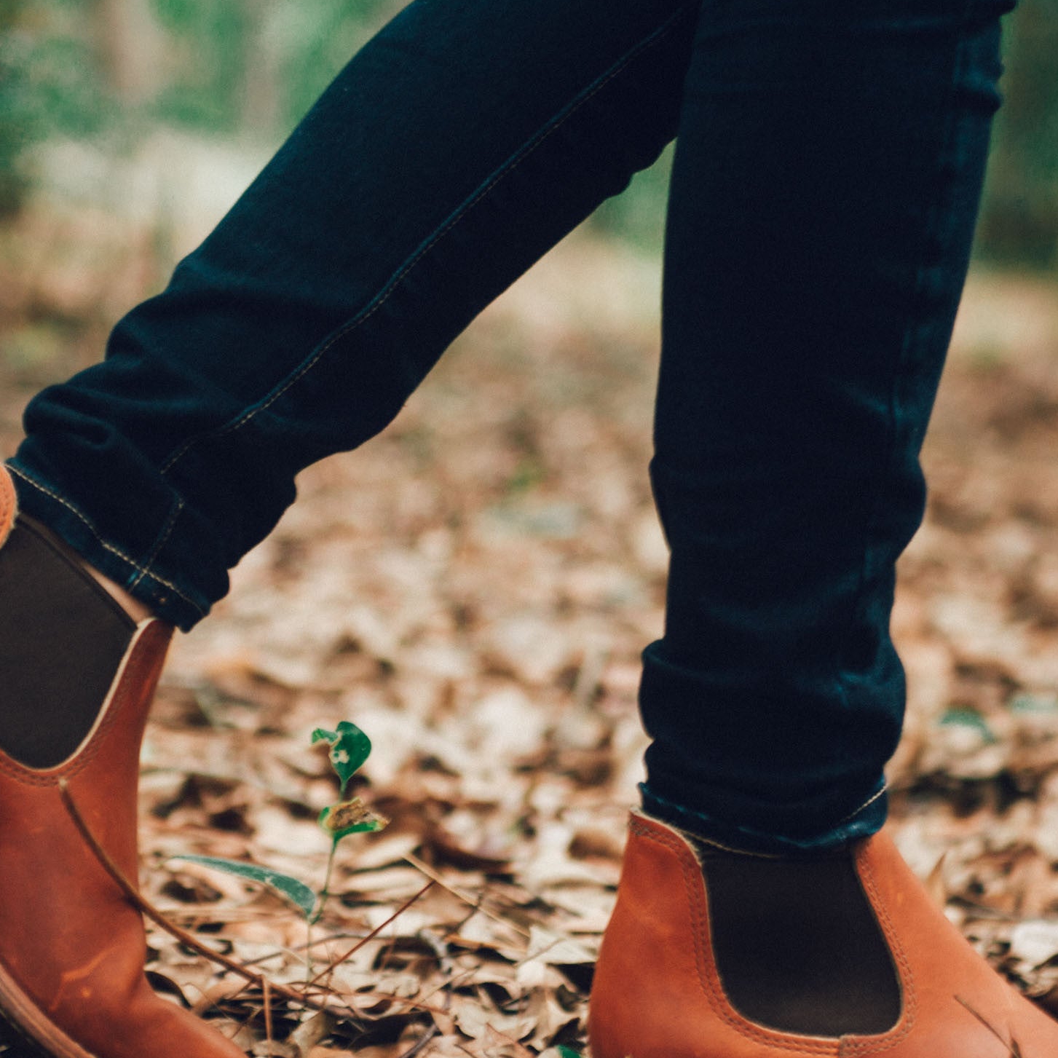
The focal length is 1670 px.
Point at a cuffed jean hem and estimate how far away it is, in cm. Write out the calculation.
Location: (759, 839)
Edge pixels: (644, 810), (881, 826)
Apparent size = sqrt((881 - 644)**2 + (826 - 810)**2) = 238 px
Actual size ~ 9.7 cm
Distance from the camera = focal length * actual size / apparent size = 1670 * 9.7 / 238 = 68.1 cm
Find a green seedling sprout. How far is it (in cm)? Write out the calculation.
Location: (327, 820)
Edge pixels: (274, 890), (372, 743)
Apparent size = sqrt((372 - 274)**2 + (890 - 743)**2) = 177 px
Actual size ~ 7.6 cm
Distance from the camera = focal length * actual size / apparent size = 1670 * 7.6 / 177 = 71.7 cm
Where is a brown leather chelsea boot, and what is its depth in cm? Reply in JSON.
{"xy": [853, 1004], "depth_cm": 69.8}
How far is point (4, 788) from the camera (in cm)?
64.8
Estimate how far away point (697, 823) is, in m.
0.680
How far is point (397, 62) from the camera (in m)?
0.659
